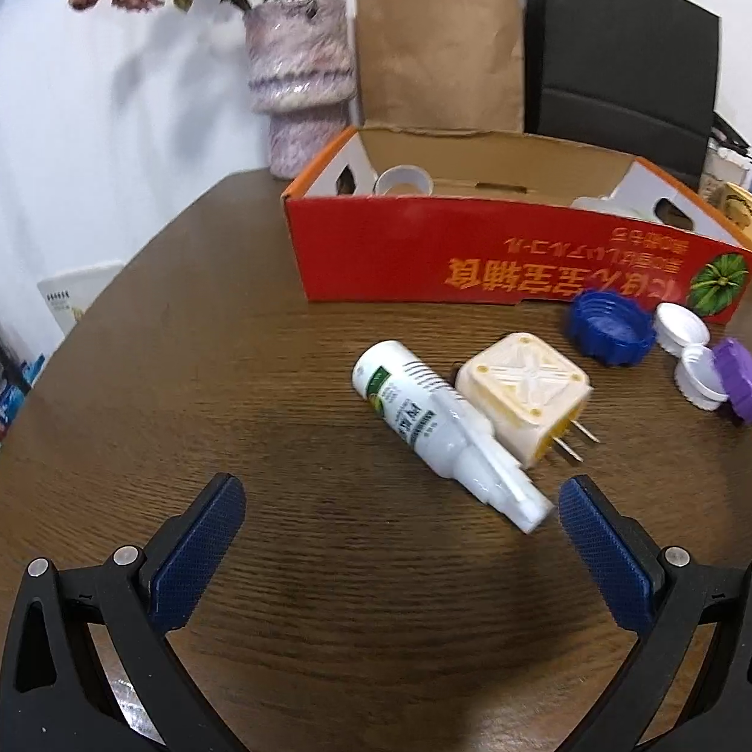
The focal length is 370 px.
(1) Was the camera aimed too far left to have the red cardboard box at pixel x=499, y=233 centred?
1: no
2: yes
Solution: 2
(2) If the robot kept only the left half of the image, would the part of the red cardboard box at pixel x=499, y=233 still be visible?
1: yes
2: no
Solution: 2
